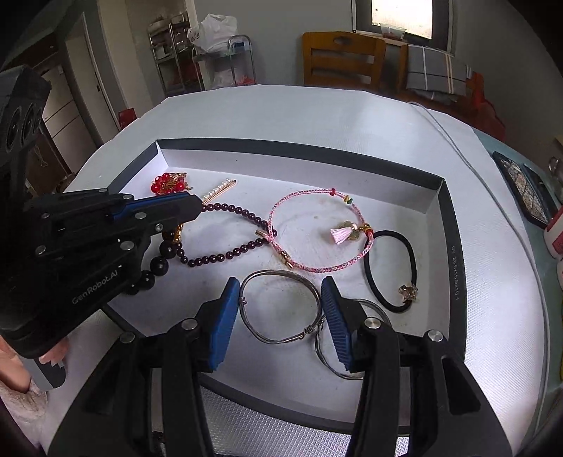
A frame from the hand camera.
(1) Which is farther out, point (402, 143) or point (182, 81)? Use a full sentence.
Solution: In this photo, of point (402, 143) and point (182, 81), the more distant one is point (182, 81).
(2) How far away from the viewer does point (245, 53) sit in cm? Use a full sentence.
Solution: The range from the camera to point (245, 53) is 85.0cm.
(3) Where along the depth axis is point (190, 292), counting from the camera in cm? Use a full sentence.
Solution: Looking through the camera, point (190, 292) is about 13.5cm away.
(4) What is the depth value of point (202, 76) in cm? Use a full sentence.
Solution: In this image, the depth of point (202, 76) is roughly 108.3cm.
